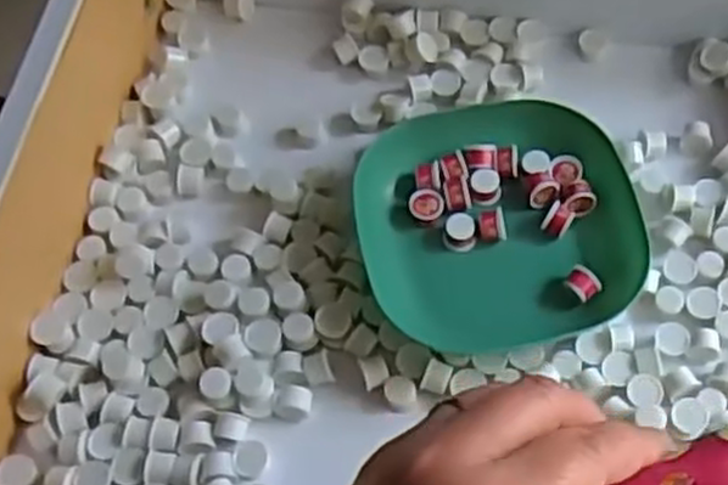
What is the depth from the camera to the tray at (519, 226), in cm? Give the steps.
Edges: (353, 226), (646, 226)
True size across the view ~ 14.9 cm
Size in pixels = 646 - 353 = 293 px
Focal length ~ 910 px
Depth = focal length * true size / size in pixels = 910 * 14.9 / 293 = 46.3 cm
